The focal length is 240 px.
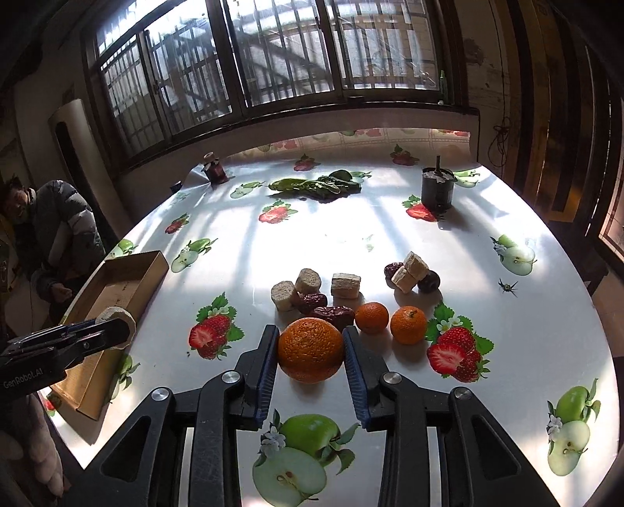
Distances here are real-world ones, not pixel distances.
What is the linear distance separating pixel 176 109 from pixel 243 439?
1905 mm

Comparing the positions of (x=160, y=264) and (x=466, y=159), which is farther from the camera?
(x=466, y=159)

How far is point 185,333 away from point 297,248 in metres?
0.19

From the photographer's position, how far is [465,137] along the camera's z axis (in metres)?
0.46

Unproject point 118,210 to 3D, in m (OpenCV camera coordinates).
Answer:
(-1.609, -0.503, 1.510)

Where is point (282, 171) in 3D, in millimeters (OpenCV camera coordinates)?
(-72, -269, 617)

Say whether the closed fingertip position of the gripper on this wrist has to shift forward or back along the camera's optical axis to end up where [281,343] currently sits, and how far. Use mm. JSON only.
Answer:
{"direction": "back", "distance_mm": 21}

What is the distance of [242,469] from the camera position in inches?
5.59

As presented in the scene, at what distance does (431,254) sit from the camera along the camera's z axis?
286 mm

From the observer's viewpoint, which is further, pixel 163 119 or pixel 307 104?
pixel 163 119

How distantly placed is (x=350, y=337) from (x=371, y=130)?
61.4 centimetres

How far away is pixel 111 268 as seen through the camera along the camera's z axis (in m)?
0.40

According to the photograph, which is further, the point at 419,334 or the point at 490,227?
the point at 490,227

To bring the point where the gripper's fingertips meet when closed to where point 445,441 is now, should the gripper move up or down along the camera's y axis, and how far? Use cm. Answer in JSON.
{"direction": "down", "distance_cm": 2.2}

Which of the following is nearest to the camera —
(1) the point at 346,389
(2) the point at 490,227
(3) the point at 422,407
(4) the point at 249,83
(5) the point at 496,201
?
(3) the point at 422,407

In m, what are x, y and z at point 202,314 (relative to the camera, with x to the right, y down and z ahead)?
(-0.135, 0.058, 0.280)

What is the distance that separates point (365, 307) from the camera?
21.4 cm

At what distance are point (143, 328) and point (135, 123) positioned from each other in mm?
2114

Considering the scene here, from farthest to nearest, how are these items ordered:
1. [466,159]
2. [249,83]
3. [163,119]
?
1. [163,119]
2. [249,83]
3. [466,159]

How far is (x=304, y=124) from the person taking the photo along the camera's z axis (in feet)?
3.65

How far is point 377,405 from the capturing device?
0.226ft

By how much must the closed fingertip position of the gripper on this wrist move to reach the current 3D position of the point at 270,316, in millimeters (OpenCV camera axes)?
(-43, 16, 132)

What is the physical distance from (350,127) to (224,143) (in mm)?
746

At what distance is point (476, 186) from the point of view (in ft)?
1.26

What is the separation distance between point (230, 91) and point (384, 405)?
1645 millimetres

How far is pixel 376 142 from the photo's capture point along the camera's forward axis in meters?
0.56

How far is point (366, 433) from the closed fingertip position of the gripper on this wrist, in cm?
10.7
